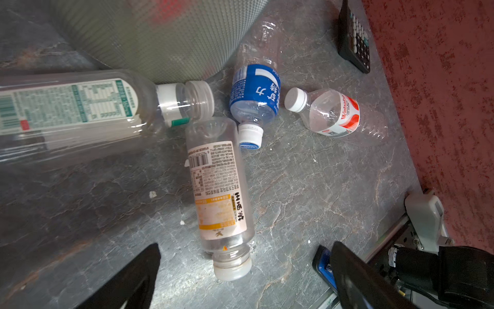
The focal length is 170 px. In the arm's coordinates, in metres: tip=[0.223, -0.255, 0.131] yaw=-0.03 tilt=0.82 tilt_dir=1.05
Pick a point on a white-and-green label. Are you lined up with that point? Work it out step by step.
White-and-green label: at (60, 105)
Spot straight below the gripper: (205, 230)
Offset right in the picture ≈ -0.110 m
Offset up in the picture ≈ 0.086 m
Picture right, in the arm's axes = (cos(yaw), sin(yaw)) = (cos(-0.03), sin(-0.03)) = (1.000, -0.030)
Picture up, in the arm's axes = (-sin(yaw), cos(yaw)) = (0.030, 1.000)
Move = offset right × picture right + offset up × picture up = -0.110 × (1.000, -0.030) + 0.086 × (0.030, 1.000) = (-0.107, 0.089) m
Target = tip + move = (0.223, -0.255) + (-0.107, 0.089) = (0.116, -0.166) m
Distance to move = √((-0.107)² + 0.089²) = 0.139 m
Lined up (within 0.02 m)? 0.139 ≥ 0.02, so no
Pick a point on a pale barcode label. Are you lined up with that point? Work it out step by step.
Pale barcode label: at (240, 74)
Spot straight below the gripper: (205, 230)
Offset right in the picture ≈ 0.034 m
Offset up in the picture ≈ 0.164 m
Picture right, in the arm's axes = (cos(yaw), sin(yaw)) = (cos(-0.03), sin(-0.03)) = (1.000, -0.030)
Picture up, in the arm's axes = (-sin(yaw), cos(yaw)) = (0.030, 1.000)
Move = offset right × picture right + offset up × picture up = 0.034 × (1.000, -0.030) + 0.164 × (0.030, 1.000) = (0.039, 0.163) m
Target = tip + move = (0.223, -0.255) + (0.039, 0.163) = (0.262, -0.092) m
Distance to move = √(0.039² + 0.163²) = 0.168 m
Lined up (within 0.02 m)? 0.168 ≥ 0.02, so no
